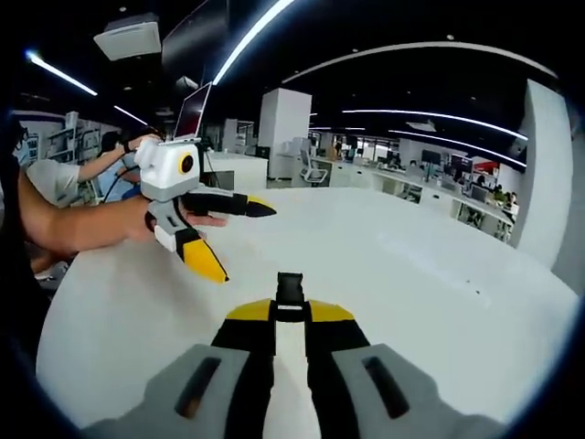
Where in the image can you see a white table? (439, 302)
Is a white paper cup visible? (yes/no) no
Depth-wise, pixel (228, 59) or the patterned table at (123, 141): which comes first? can't see any patterned table
